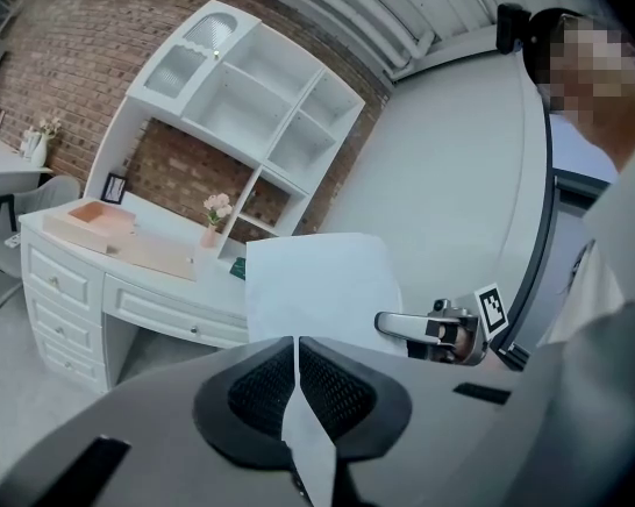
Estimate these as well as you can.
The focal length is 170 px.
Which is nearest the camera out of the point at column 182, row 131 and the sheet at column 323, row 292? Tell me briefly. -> The sheet at column 323, row 292, it seems.
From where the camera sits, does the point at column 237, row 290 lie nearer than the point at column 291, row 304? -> no
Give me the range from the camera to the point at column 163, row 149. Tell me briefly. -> Maybe 26.4 inches.
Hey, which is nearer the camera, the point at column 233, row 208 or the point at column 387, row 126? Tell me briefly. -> I'd say the point at column 233, row 208.
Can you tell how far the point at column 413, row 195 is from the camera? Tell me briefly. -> 34.0 inches from the camera.
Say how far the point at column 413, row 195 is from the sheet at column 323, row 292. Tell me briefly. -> That's roughly 35.3 inches.
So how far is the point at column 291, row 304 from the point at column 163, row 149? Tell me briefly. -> Just about 45.0 inches.
